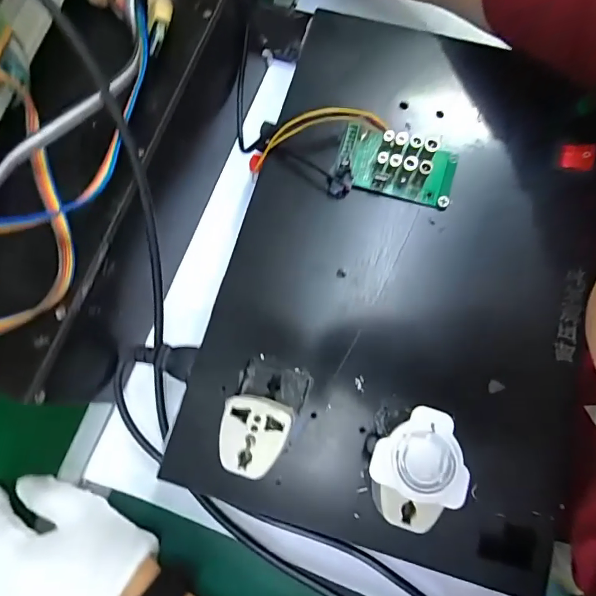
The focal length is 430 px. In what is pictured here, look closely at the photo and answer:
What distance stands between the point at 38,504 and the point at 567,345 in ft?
1.160

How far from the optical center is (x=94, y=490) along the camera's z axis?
0.974 ft

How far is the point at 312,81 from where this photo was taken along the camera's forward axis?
1.046ft

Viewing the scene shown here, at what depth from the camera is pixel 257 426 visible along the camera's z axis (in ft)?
0.754

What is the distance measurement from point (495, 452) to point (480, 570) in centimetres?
14.0

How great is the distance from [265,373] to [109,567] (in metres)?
0.146

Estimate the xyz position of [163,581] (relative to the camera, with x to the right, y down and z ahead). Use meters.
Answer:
(-0.084, 0.178, 0.272)

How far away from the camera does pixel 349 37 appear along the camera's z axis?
1.036ft

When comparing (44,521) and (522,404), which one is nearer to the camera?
(44,521)

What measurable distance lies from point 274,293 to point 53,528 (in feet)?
1.203

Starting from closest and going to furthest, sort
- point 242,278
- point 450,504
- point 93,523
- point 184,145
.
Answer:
point 450,504 → point 93,523 → point 184,145 → point 242,278

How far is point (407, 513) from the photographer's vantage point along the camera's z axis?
0.218 metres

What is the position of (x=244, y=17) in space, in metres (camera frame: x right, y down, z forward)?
(-0.040, -0.210, 0.325)

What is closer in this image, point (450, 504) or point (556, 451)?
point (450, 504)

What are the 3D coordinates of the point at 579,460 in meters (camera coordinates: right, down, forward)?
(0.217, 0.125, 0.334)

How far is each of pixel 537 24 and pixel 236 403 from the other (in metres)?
0.293

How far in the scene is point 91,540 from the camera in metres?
0.264

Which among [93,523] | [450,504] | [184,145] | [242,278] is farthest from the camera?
[242,278]

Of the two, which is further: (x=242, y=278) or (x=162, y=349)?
(x=242, y=278)

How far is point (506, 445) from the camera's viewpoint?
0.363 metres

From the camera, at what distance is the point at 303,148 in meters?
0.317

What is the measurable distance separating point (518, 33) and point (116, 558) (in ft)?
1.356

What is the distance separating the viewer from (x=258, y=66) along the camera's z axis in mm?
369
